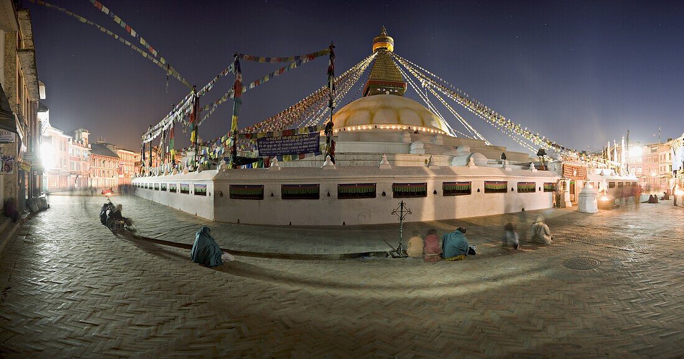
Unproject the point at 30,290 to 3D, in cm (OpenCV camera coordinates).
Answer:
(-587, 210, 546)

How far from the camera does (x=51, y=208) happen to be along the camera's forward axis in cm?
1992

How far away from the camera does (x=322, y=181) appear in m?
12.2

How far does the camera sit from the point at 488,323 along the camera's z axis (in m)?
4.24

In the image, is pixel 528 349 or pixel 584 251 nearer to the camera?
pixel 528 349

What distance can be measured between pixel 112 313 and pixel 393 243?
696cm

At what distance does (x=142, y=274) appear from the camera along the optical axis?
20.9ft

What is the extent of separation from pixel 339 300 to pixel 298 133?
30.6ft

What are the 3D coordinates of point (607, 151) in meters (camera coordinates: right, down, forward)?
(34.23, -3.65, 37.50)

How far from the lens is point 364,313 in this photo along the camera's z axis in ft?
15.2

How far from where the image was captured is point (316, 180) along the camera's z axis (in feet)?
40.0

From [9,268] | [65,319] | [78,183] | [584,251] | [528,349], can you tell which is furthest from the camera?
[78,183]

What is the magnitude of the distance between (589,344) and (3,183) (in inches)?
798

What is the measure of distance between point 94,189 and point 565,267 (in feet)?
214

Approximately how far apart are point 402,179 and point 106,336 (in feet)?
36.1

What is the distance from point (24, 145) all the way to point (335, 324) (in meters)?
21.7

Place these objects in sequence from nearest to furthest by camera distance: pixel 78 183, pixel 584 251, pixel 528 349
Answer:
pixel 528 349, pixel 584 251, pixel 78 183

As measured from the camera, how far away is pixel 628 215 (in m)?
16.3

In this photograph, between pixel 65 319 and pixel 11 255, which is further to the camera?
pixel 11 255

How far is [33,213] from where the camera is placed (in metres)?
16.8

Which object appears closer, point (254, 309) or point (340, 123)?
point (254, 309)

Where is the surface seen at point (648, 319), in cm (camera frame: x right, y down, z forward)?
(459, 210, 435)

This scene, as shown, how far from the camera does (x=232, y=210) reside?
12781 mm
